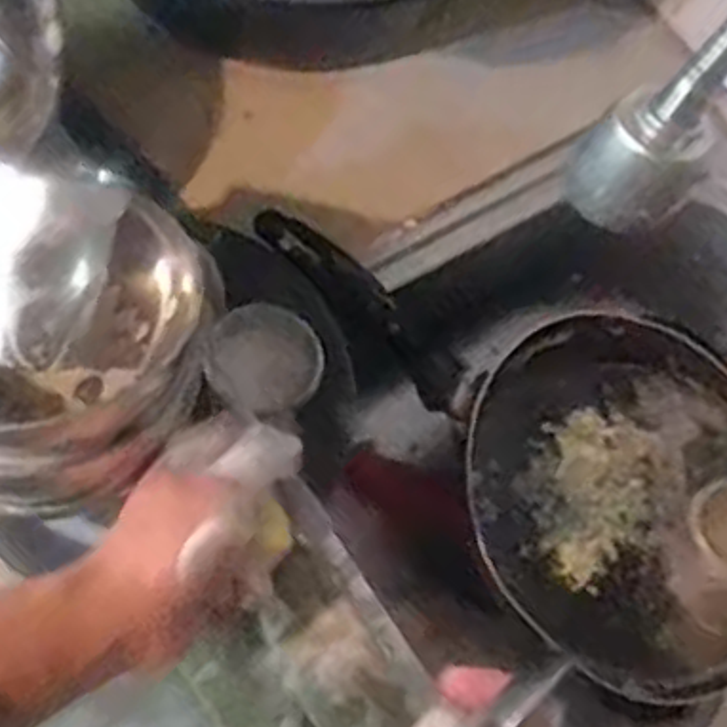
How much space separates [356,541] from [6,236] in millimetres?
368

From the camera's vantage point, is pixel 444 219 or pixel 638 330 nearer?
pixel 444 219

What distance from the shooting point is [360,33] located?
0.715m

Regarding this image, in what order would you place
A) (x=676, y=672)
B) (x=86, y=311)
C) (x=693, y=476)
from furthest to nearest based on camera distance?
(x=693, y=476) > (x=676, y=672) > (x=86, y=311)

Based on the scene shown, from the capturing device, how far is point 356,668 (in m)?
0.551

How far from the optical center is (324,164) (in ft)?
2.308

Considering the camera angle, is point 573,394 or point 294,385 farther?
point 573,394

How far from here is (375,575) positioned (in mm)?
747

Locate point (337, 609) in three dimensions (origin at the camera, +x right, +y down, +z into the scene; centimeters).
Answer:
(-1.4, 13.0, 56.1)

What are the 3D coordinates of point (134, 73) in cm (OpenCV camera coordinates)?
(-14.5, -18.1, 67.9)

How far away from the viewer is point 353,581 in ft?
1.957

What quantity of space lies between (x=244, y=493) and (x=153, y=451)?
5.5cm

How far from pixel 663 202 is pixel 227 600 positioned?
0.262 meters

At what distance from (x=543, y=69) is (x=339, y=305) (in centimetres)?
19.9

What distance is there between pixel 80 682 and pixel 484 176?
418 mm

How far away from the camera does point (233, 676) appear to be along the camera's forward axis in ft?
1.787

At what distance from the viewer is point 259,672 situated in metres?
0.546

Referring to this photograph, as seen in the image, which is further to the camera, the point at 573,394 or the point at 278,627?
the point at 573,394

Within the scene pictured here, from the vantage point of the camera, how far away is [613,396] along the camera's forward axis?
790 mm

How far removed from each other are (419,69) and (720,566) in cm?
38.6

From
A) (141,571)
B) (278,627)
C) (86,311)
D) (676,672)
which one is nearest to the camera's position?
(141,571)

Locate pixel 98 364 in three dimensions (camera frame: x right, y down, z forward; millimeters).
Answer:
(-131, 0, 520)

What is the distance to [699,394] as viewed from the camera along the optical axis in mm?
801
